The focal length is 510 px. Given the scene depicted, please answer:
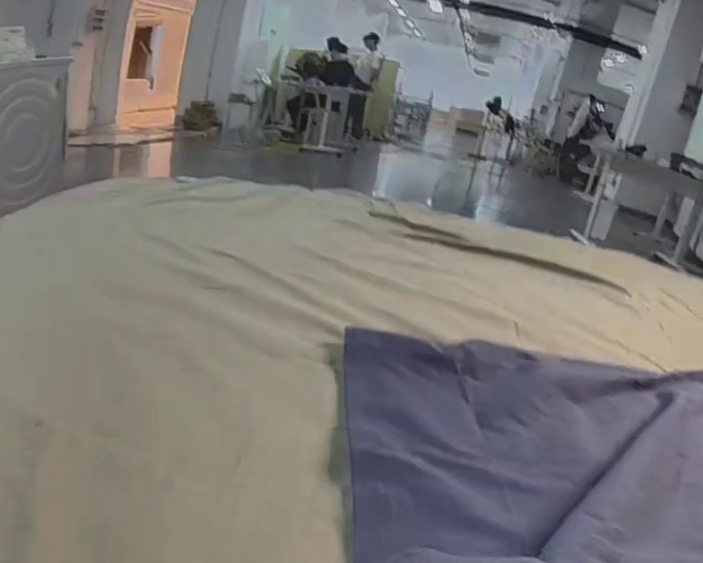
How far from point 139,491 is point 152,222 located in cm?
60.3

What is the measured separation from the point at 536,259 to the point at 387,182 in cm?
376.7

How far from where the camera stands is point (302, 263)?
0.63m

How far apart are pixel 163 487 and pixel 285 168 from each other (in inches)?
178.51

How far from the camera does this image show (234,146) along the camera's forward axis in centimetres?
556.4

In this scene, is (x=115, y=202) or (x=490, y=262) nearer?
(x=490, y=262)

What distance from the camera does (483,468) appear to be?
0.29 metres

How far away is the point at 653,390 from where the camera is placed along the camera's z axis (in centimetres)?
40.7

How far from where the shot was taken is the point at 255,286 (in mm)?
544

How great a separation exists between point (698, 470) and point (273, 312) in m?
0.39

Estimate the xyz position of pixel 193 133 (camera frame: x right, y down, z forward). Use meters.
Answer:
(-2.073, -1.952, 6.451)

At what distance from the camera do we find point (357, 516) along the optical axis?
0.24m

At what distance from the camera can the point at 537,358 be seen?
0.43 meters

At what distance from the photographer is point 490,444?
12.22 inches

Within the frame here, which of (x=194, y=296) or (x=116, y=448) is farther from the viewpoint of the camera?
(x=194, y=296)

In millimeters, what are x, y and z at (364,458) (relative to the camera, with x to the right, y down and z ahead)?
(5, 102, 288)

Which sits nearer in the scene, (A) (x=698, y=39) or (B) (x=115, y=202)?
(B) (x=115, y=202)

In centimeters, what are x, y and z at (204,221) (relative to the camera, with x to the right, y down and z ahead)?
(-22.8, -10.0, 79.4)

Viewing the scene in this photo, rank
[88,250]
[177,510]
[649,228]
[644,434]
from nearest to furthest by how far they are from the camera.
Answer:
[177,510]
[644,434]
[88,250]
[649,228]

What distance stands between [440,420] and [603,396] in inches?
6.31

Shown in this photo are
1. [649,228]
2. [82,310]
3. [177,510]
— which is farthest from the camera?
[649,228]

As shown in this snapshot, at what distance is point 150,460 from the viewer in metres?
0.28

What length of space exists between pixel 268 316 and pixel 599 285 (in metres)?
0.52
